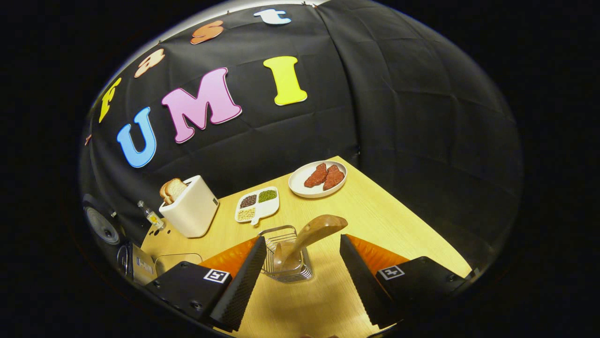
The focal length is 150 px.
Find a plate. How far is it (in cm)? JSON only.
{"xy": [311, 193], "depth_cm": 46.4}
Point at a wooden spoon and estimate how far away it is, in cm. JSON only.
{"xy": [326, 224], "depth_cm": 11.9}
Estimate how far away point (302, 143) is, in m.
0.755
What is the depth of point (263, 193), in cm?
53.7
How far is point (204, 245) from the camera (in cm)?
35.6
